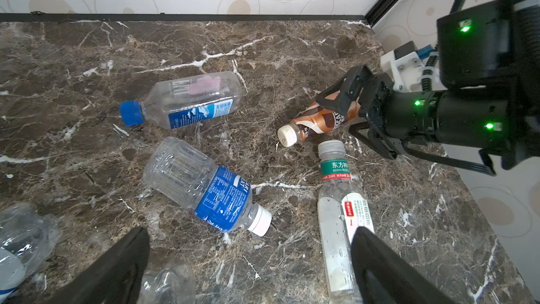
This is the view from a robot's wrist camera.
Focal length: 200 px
the white cap seen at (258, 228) distance (gripper tips)	170 mm.
